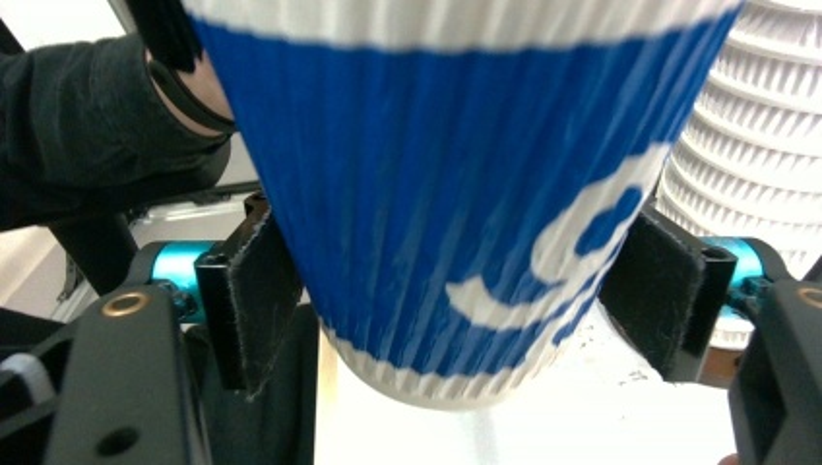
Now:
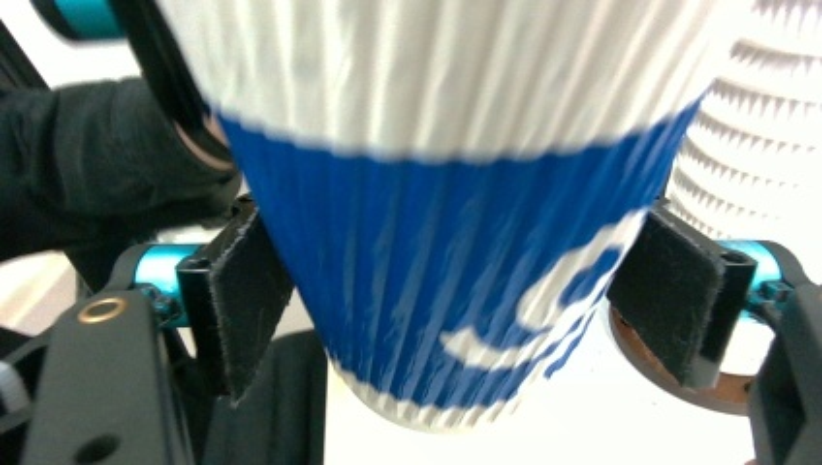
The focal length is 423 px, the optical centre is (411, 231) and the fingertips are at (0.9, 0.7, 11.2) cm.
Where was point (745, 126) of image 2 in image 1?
[743, 131]
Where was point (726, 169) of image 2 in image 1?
[723, 175]
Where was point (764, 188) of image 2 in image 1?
[762, 194]
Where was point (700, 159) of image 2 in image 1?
[695, 163]
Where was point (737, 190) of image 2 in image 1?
[734, 196]
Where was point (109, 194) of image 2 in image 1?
[91, 164]
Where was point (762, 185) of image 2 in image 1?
[760, 191]
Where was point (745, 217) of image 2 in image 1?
[741, 222]
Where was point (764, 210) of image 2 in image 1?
[762, 214]
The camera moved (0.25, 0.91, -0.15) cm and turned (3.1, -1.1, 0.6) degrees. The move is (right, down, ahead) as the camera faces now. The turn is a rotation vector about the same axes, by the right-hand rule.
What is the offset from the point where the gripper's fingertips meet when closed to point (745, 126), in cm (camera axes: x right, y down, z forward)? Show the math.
Match in image 1: (743, 131)
Lens distortion: small
Corrected for the turn = (743, 131) rotated by (-3.1, 1.1, -0.6) degrees = (751, 150)
Shift in y = 150 - 126 = 24 px
Pixels from centre = 150 - 231 = -81 px
Depth = (focal length · move down - pixels from centre · move ahead) / shift = (423 · 0.91 - (-81) · (-0.15)) / 24 = (384.93 - 12.15) / 24 = 372.78 / 24 = 15.5 cm
Right of the camera ≈ 12.4 cm
Down from the camera ≈ -3.9 cm
Offset = (right, down, depth) - fingertips = (12.4, -3.9, 15.5) - (0.9, 0.7, 11.2) = (11.5, -4.6, 4.3) cm
Between the fingers? no
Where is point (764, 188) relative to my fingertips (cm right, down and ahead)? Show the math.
Match in image 1: (762, 194)
Lens distortion: small
Corrected for the turn = (762, 194) rotated by (-3.1, 1.1, -0.6) degrees = (774, 213)
Shift in y = 213 - 188 = 25 px
Pixels from centre = 213 - 231 = -18 px
Depth = (focal length · move down - pixels from centre · move ahead) / shift = (423 · 0.91 - (-18) · (-0.15)) / 25 = (384.93 - 2.7) / 25 = 382.23 / 25 = 15.3 cm
Right of the camera = (x - centre x) · depth / focal length = (764 - 411) · 15.3 / 423 = 12.8 cm
Down from the camera = (y - centre y) · depth / focal length = (188 - 231) · 15.3 / 423 = -1.6 cm
Offset = (right, down, depth) - fingertips = (12.8, -1.6, 15.3) - (0.9, 0.7, 11.2) = (11.9, -2.3, 4.1) cm
Between the fingers? no
